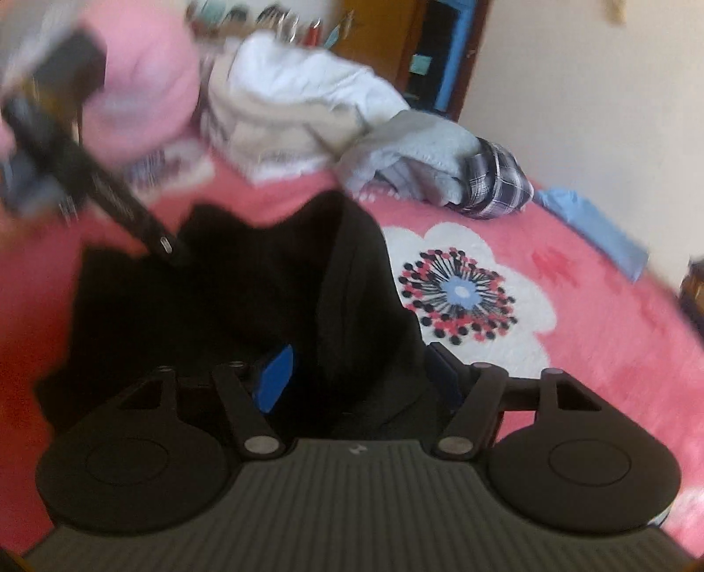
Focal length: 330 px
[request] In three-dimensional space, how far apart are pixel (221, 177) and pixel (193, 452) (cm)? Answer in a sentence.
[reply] The vector from pixel (221, 177) to pixel (193, 452) has a length of 41.2 cm.
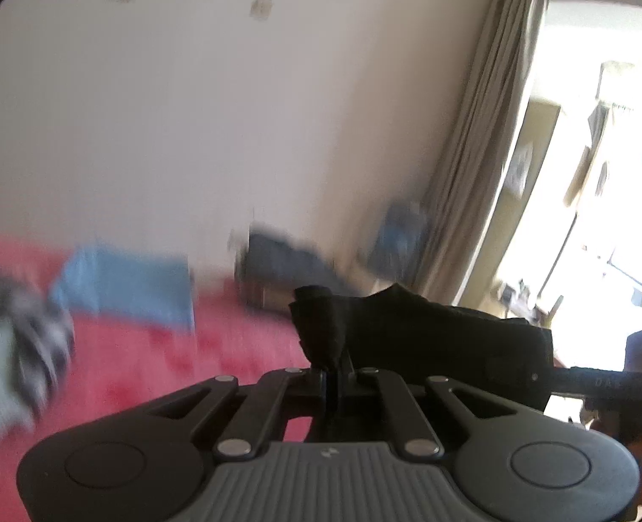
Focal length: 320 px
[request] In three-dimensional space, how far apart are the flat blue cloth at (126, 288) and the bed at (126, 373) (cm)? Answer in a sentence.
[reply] The vector from the flat blue cloth at (126, 288) to the bed at (126, 373) has a length of 20.9 cm.
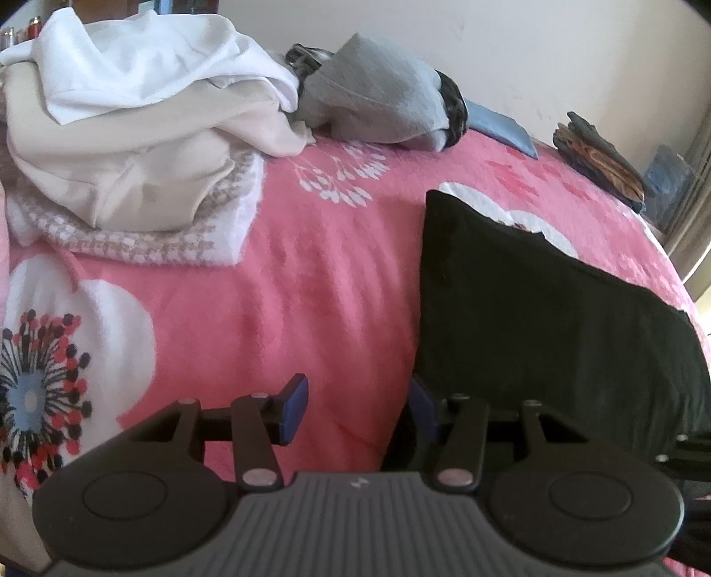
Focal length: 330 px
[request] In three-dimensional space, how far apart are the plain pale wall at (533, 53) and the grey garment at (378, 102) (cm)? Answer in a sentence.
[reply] The vector from the plain pale wall at (533, 53) to the grey garment at (378, 102) has a length of 135.6 cm.
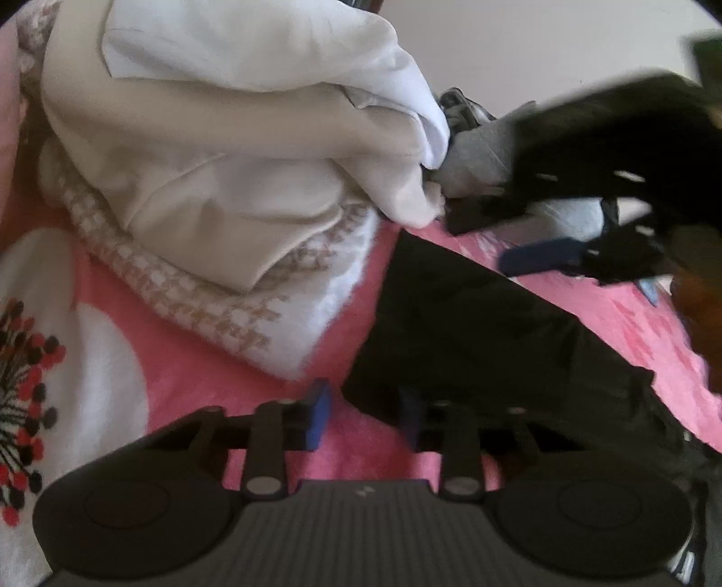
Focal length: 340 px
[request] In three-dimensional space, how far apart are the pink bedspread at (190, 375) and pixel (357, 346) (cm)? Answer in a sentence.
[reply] The vector from the pink bedspread at (190, 375) to pixel (357, 346) has a length of 9.1 cm.
